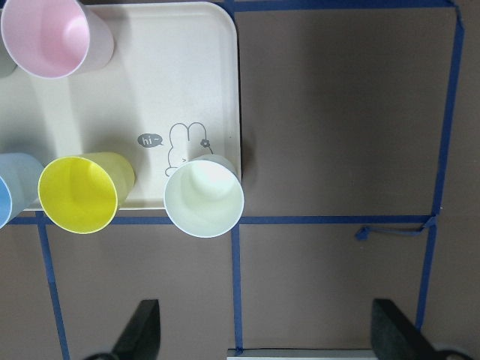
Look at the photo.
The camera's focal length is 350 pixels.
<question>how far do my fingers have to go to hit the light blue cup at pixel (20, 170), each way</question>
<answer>24.5 cm to the left, 4.7 cm up and 20.9 cm forward from the fingertips.</answer>
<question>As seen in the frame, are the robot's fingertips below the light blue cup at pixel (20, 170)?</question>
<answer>Yes.</answer>
